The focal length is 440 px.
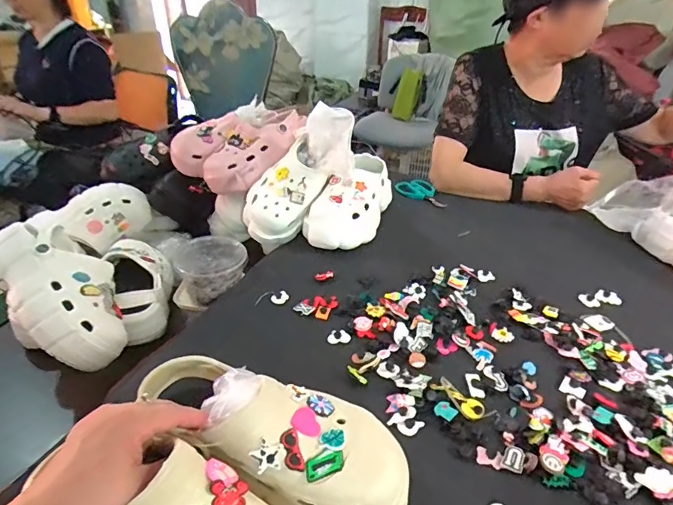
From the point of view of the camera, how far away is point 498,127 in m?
1.00

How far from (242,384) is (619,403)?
431mm

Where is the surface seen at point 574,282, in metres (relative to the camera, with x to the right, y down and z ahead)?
(0.385, 0.049, 0.713)

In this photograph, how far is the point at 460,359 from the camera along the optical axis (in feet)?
1.88

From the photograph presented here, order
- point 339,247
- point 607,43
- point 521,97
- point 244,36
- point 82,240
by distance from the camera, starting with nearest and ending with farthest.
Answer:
1. point 339,247
2. point 82,240
3. point 521,97
4. point 244,36
5. point 607,43

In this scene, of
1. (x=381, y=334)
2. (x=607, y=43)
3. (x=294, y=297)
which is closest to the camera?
(x=381, y=334)

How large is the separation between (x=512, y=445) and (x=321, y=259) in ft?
1.32

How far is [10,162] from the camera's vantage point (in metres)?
1.05

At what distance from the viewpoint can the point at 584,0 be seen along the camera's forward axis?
812 mm

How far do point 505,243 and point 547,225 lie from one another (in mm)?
114

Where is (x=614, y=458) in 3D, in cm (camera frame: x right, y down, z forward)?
(28.0, 20.7, 44.3)

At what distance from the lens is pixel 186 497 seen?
1.023 ft

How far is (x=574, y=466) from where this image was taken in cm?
45.0

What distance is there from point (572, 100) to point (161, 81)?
1760 mm

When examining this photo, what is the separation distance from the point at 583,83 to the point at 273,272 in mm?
842

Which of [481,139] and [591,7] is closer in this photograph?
[591,7]

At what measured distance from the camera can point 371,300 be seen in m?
0.67

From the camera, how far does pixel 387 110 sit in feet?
8.27

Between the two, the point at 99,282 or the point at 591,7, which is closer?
the point at 99,282

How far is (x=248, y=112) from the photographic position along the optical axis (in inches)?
37.72

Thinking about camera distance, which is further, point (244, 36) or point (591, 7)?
point (244, 36)

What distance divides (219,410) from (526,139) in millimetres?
925

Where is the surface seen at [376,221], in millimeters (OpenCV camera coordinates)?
(75, -58, 821)
